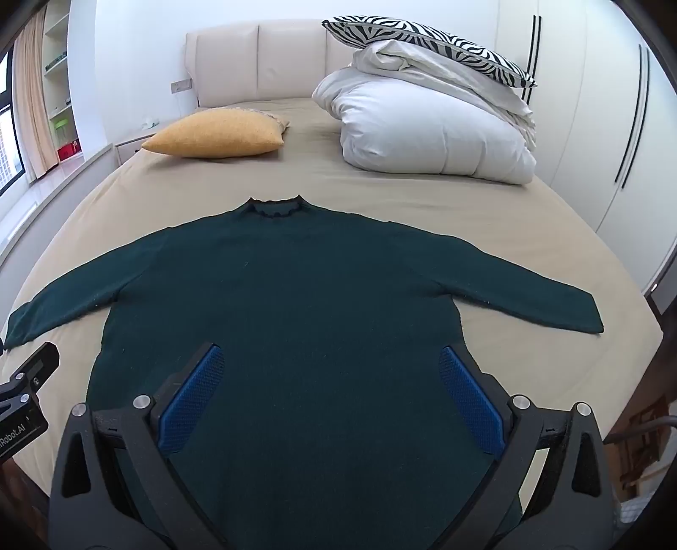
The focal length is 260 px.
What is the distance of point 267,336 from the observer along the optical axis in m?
0.269

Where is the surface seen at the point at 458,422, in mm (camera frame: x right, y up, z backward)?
(126, -149, -206)

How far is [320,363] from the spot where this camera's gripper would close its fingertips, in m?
0.136

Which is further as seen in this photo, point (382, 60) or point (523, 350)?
point (382, 60)

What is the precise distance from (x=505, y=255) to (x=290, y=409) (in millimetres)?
448

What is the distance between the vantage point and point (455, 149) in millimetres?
549

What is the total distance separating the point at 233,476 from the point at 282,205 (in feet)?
1.383

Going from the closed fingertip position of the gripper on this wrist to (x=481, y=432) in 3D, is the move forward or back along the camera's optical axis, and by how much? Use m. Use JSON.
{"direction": "back", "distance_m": 0.065}

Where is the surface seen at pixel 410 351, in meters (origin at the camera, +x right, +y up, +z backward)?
(0.087, -0.087, -0.270)

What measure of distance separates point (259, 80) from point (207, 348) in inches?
83.56

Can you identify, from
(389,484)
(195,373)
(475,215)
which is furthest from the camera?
(475,215)

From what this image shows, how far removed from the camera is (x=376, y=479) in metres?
0.169

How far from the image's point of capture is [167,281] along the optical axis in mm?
311

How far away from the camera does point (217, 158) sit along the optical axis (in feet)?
2.129

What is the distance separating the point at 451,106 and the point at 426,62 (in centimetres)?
13.1

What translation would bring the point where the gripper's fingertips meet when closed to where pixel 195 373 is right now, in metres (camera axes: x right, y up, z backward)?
(-0.053, -0.002, 0.045)

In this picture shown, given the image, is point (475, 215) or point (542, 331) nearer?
point (542, 331)

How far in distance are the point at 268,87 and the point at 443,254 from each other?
1925 mm

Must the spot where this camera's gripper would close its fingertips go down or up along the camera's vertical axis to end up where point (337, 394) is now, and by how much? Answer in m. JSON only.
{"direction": "down", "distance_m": 0.079}

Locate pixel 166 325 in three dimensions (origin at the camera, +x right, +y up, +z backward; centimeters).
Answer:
(-19.8, -6.3, -26.2)

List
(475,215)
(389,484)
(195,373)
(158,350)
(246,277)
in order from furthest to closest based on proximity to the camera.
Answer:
(475,215), (246,277), (158,350), (389,484), (195,373)

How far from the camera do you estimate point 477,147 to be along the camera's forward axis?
1.787 feet

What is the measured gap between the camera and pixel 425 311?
12.33 inches

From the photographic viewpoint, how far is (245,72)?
1.466 metres

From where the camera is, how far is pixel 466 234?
0.449 m

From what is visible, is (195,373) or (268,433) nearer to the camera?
(195,373)

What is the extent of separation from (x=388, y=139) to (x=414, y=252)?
304 millimetres
